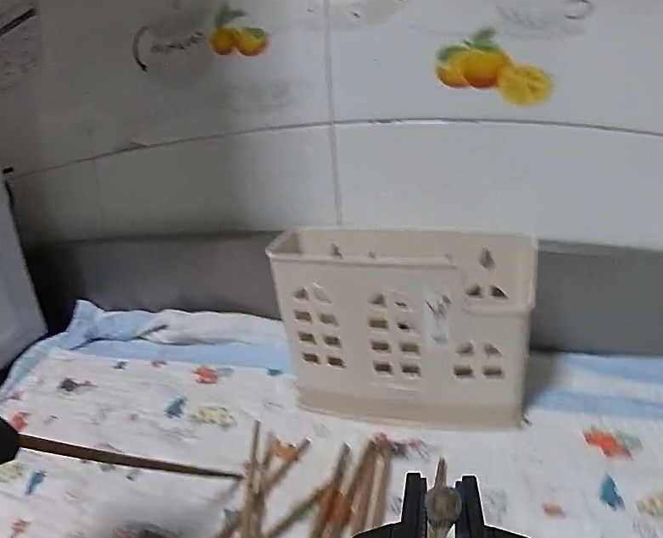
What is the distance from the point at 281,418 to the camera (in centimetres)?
43.1

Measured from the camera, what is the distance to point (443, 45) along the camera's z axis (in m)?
0.419

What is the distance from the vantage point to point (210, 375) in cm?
50.7

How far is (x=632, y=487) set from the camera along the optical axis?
0.964 ft

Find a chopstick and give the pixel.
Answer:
(442,505)

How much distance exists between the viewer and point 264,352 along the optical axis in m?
0.525

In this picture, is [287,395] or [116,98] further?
[116,98]

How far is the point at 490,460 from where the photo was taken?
34.7 centimetres

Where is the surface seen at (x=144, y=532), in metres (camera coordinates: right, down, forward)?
(-0.143, 0.179, 0.325)

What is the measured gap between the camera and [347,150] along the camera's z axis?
1.602ft

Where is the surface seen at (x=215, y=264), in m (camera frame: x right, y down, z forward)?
(-0.125, -0.007, 0.558)

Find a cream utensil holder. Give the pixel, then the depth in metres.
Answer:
[402,335], 0.370 metres

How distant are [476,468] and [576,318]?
0.185 meters

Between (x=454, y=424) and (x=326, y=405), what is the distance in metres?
0.108

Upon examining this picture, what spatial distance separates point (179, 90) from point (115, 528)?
0.425 meters

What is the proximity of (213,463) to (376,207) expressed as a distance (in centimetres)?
27.5

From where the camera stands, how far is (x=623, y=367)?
41.5 centimetres

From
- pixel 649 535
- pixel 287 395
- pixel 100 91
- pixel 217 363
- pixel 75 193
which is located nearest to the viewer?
pixel 649 535

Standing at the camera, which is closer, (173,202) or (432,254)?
(432,254)
